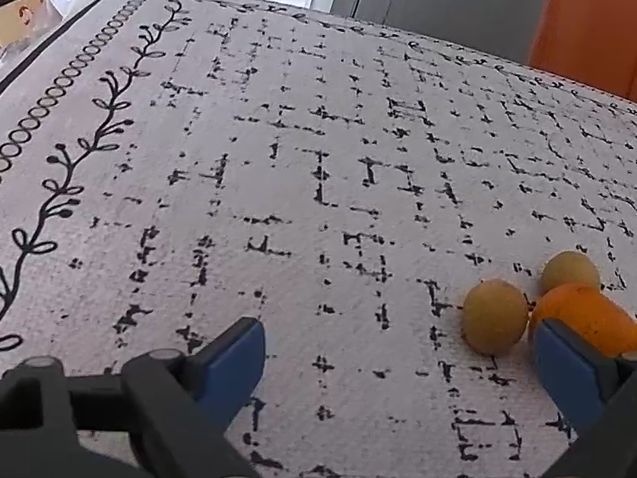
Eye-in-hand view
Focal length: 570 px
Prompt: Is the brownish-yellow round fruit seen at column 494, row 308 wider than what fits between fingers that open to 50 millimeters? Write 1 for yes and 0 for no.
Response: 0

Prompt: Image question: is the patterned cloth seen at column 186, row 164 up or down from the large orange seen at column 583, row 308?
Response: Up

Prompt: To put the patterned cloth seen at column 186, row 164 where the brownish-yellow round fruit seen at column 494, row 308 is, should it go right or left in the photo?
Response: Right

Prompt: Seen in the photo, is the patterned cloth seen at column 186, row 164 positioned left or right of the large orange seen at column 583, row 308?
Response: Left

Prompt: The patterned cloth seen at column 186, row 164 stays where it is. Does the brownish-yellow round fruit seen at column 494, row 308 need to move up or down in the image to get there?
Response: Up

